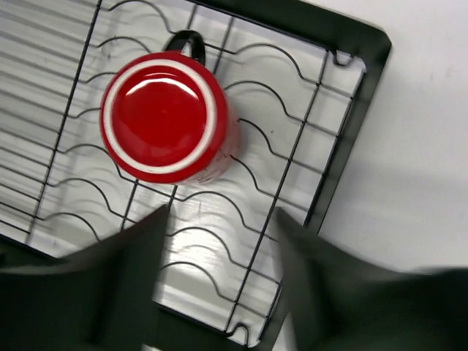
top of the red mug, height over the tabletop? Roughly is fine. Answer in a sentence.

Its top is 11 cm up.

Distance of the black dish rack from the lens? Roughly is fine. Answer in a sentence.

The black dish rack sits about 26 cm away.

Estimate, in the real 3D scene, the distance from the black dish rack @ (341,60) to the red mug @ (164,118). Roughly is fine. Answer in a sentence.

It comes to 18 cm.

